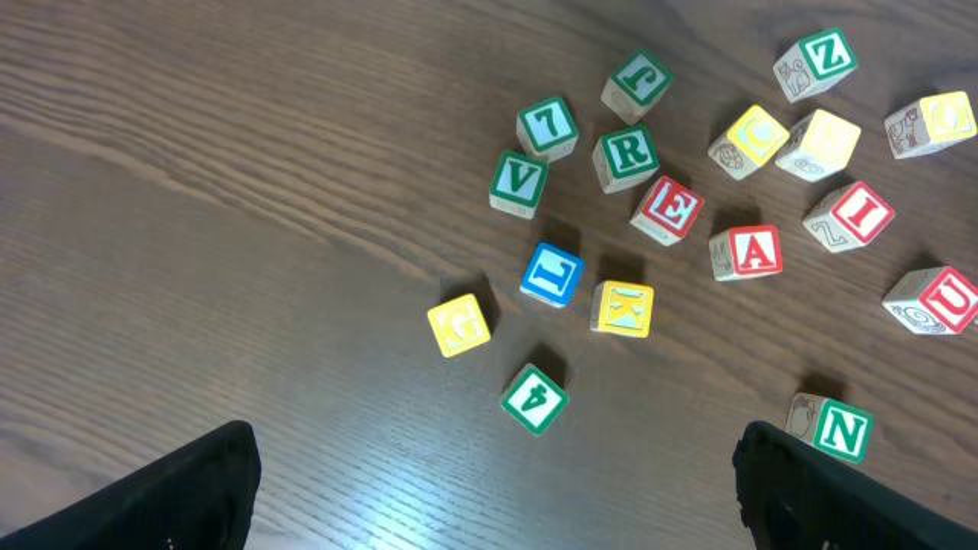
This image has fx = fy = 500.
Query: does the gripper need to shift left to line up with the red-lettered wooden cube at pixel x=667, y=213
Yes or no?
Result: no
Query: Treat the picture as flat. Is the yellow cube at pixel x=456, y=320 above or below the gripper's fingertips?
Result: In the picture, the yellow cube at pixel x=456, y=320 is above the gripper's fingertips.
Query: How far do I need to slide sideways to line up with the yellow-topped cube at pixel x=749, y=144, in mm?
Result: For the yellow-topped cube at pixel x=749, y=144: 159 millimetres to the right.
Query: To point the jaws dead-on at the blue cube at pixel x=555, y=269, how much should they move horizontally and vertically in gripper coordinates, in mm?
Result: The sideways and vertical offset from the gripper's axis to the blue cube at pixel x=555, y=269 is 38 millimetres to the right and 56 millimetres down.
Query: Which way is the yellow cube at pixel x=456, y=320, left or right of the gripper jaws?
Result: Left, no doubt.
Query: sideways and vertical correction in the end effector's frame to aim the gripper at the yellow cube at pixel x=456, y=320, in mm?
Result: The in-plane displacement from the gripper axis to the yellow cube at pixel x=456, y=320 amounts to 21 millimetres to the left and 81 millimetres down.
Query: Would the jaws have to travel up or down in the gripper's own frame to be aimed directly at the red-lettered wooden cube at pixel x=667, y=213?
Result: To aim directly at the red-lettered wooden cube at pixel x=667, y=213, the end effector must shift, in its own frame, down.
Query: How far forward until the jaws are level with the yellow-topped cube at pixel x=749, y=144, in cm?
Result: Close to 23.9 centimetres.
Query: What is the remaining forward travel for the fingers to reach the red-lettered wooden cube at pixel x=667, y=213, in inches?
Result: Approx. 8.5 inches.
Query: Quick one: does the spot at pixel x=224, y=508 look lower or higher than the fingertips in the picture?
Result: The spot at pixel x=224, y=508 is lower in the picture.
